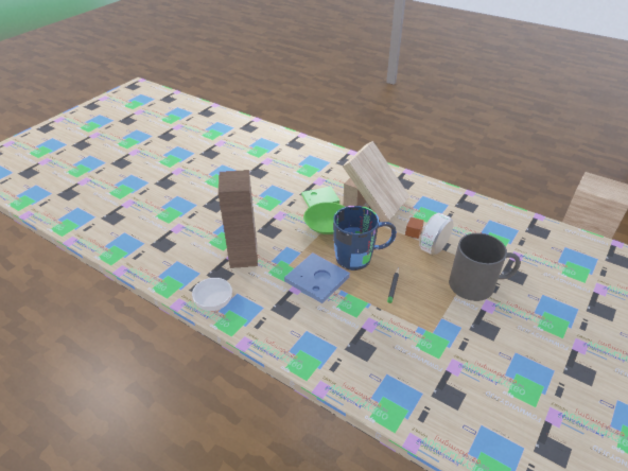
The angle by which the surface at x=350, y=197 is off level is 90 degrees.
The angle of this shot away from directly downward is 49 degrees.
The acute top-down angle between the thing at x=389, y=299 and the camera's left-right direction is 74 degrees.
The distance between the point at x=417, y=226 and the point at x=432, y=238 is 8.6 centimetres.
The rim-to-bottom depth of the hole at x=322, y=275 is 0.6 centimetres.
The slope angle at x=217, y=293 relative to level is 0 degrees.
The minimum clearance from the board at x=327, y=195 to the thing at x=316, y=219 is 2.1 centimetres.
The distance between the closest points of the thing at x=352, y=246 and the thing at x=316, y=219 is 2.5 centimetres.
